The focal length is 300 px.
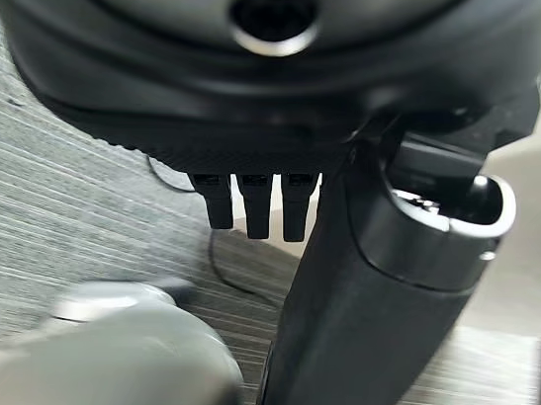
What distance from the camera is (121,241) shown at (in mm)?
619

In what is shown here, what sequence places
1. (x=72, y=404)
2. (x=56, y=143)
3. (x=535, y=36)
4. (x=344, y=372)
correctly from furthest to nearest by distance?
1. (x=56, y=143)
2. (x=72, y=404)
3. (x=344, y=372)
4. (x=535, y=36)

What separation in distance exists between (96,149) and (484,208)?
26.76 inches

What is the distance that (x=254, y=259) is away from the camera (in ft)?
2.522

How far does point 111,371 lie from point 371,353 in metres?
0.139

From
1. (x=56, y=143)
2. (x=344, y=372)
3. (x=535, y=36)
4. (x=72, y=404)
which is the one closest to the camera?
(x=535, y=36)

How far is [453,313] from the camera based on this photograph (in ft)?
0.190

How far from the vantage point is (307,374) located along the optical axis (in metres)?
0.073

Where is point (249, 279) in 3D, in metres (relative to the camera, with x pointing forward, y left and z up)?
(0.758, 0.053, -0.198)

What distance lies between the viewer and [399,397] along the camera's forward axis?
0.229 feet

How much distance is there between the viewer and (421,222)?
52 mm

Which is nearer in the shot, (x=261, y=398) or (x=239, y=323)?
(x=261, y=398)

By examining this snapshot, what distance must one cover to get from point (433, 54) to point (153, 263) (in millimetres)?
678

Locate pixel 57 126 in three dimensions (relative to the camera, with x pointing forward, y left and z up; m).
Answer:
(0.584, 0.391, 0.137)

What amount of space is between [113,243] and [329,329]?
64.1 centimetres

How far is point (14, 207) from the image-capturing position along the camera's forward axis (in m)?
0.543

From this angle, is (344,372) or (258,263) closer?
(344,372)

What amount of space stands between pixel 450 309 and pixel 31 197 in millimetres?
679

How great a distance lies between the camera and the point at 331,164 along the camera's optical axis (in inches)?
3.06

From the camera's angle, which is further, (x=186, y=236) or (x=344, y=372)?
(x=186, y=236)

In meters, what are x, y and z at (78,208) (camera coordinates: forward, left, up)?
(0.589, 0.364, -0.014)

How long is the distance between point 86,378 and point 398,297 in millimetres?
155

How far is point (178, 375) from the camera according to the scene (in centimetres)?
15.2
